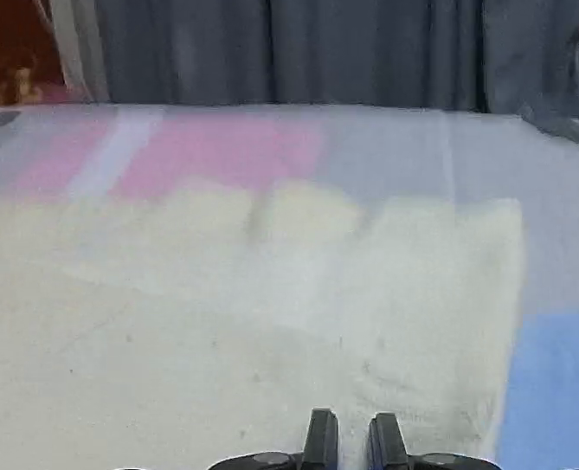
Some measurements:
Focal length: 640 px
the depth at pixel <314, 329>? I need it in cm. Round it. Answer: 20 cm
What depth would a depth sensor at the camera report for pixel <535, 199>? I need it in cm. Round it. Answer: 25 cm
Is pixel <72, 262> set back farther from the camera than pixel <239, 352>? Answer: Yes
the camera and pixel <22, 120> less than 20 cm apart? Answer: No
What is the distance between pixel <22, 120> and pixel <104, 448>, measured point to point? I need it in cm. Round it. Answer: 29 cm
